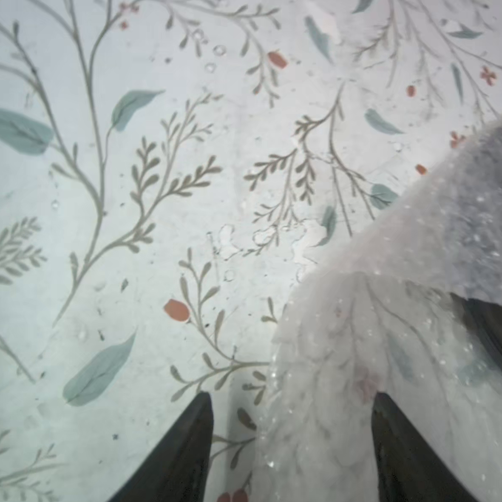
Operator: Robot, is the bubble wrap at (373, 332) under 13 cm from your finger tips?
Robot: yes
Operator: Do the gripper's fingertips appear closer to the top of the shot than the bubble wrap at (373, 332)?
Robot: no
